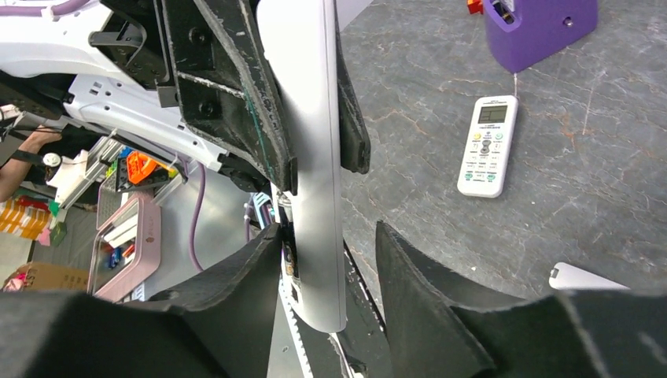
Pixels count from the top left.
**The point at (630,174) is how far from the camera in centimetres? Just the number.**
33.1

**How far does the camera sit from the point at (530,164) in centimetres? Just the number.**
38.9

**How far does the point at (275,54) lie from the point of view of this shot in centimetres? Just the number.**
11.0

**I want the one farther from the camera, the point at (279,68) or the point at (404,199).**
point at (404,199)

